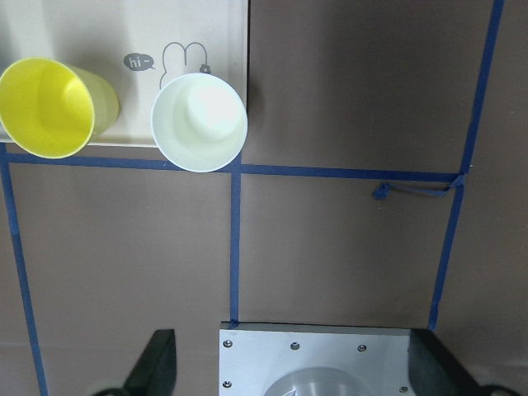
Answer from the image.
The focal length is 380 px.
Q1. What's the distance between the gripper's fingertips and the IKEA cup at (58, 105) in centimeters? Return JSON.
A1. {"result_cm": 31.4}

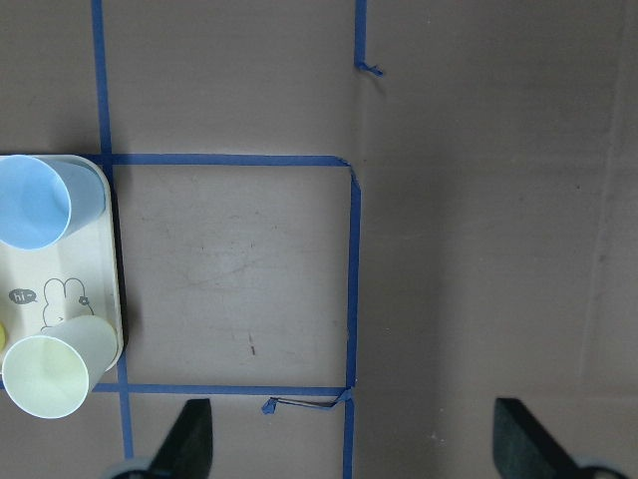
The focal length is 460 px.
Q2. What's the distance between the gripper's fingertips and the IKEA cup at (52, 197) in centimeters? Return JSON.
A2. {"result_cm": 40.6}

